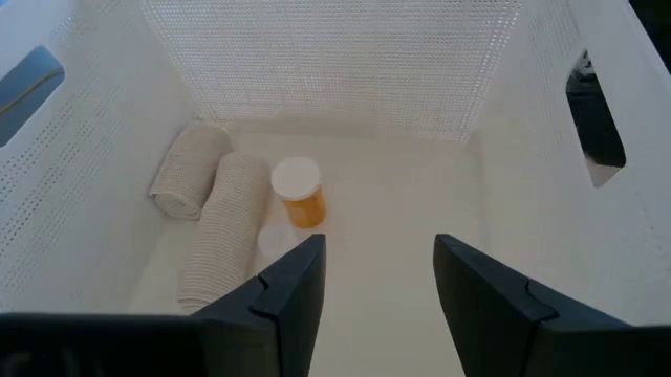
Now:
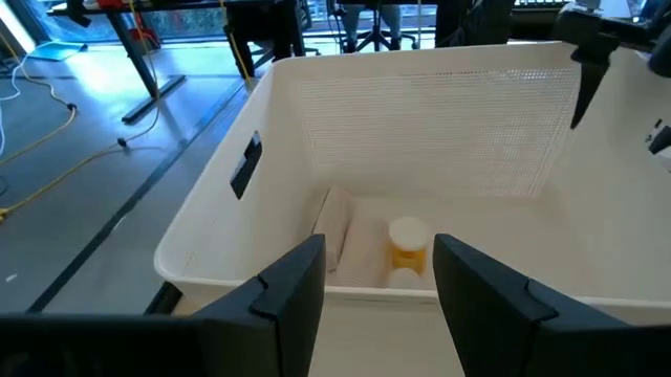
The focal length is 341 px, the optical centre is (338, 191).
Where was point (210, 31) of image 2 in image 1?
out of view
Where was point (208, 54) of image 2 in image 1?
out of view
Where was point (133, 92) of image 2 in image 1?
out of view
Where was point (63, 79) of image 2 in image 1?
out of view
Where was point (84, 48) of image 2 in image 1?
out of view
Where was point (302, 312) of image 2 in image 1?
on the gripper
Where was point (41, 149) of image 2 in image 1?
out of view
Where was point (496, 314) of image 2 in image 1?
on the gripper
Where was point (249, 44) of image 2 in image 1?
out of view
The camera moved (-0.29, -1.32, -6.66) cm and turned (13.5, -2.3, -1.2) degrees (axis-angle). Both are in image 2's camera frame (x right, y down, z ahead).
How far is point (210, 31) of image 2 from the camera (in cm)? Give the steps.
In image 1: out of view, so can't triangulate
Depth ≈ 335.2 cm
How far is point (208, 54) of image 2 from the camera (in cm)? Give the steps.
In image 1: out of view, so can't triangulate
Depth ≈ 312.5 cm
